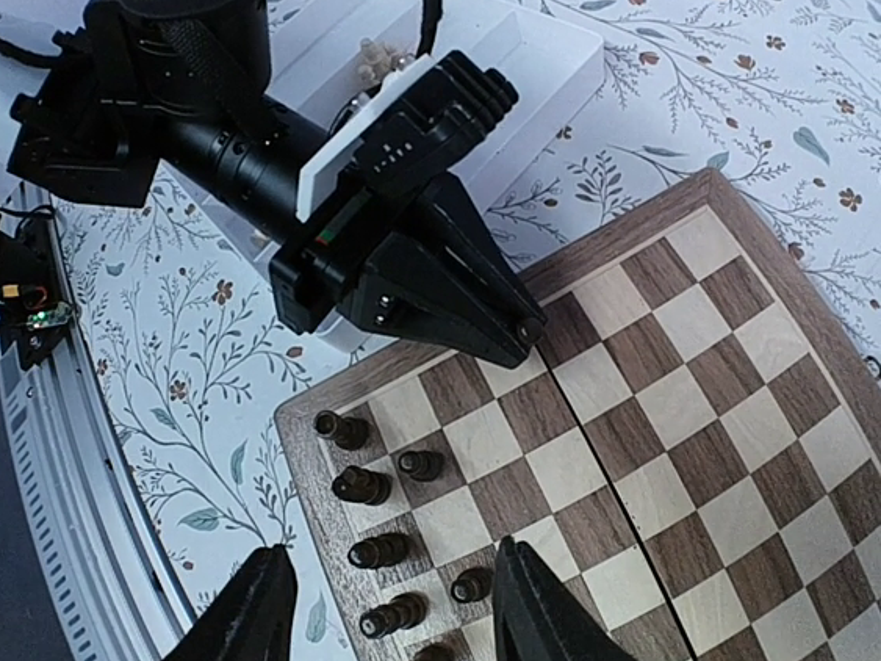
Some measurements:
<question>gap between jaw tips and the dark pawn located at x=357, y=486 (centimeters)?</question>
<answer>13cm.</answer>
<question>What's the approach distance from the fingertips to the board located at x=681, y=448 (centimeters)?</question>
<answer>10cm.</answer>
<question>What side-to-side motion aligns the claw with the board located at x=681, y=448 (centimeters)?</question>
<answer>Right 13cm.</answer>
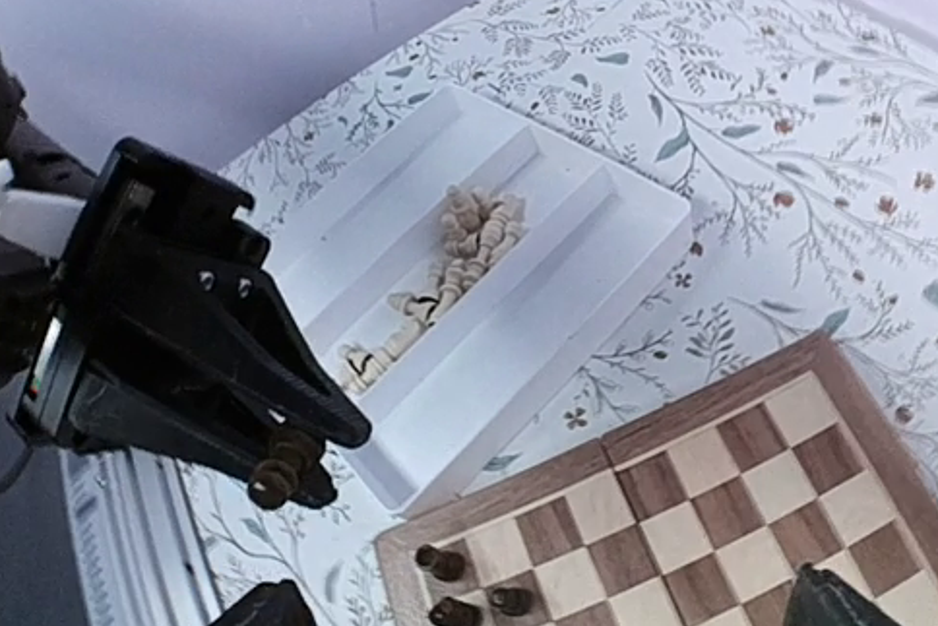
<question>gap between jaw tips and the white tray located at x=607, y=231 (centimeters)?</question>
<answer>38cm.</answer>
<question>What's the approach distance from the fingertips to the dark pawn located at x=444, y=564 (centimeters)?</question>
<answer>16cm.</answer>
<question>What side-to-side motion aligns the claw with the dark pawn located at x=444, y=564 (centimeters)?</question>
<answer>Left 5cm.</answer>
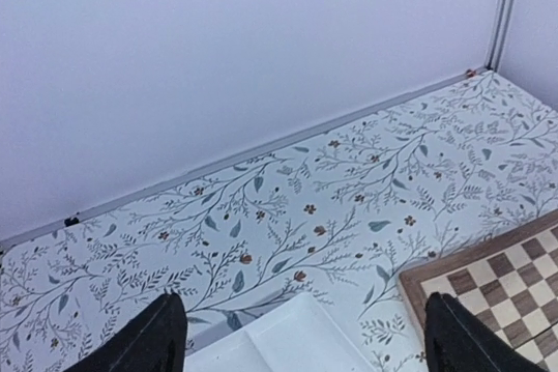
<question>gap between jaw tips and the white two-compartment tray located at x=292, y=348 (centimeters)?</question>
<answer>30cm.</answer>
